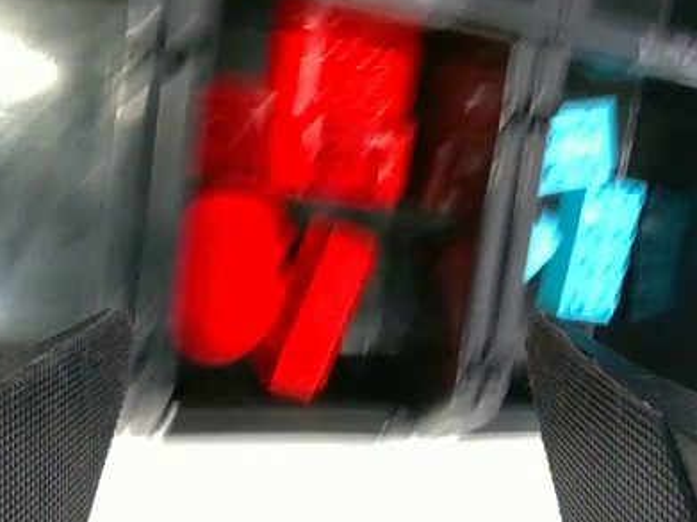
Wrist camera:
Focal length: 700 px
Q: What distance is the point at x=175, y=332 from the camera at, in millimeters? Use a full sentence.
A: The point at x=175, y=332 appears at a camera distance of 210mm.
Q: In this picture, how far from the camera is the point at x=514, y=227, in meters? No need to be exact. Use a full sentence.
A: The z-distance from the camera to the point at x=514, y=227 is 0.24m.
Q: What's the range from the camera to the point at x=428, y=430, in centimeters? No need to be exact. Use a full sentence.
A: The z-distance from the camera to the point at x=428, y=430 is 27cm.
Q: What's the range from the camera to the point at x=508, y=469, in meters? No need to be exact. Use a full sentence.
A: The point at x=508, y=469 lies at roughly 0.36m from the camera.
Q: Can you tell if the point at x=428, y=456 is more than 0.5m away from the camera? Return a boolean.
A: false
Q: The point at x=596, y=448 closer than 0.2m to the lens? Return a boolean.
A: true
